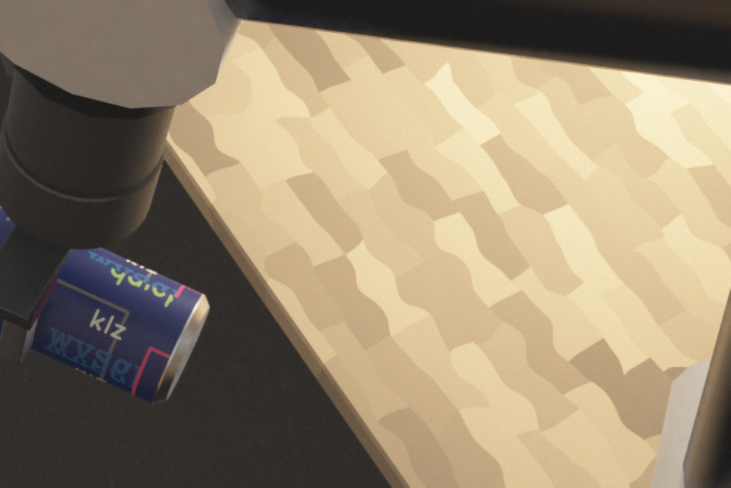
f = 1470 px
- depth of the point at column 689, row 380: 25.1 inches
- camera range to the point at column 223, row 57: 17.9 inches
- lens-to-point at column 208, row 102 distance: 37.7 inches
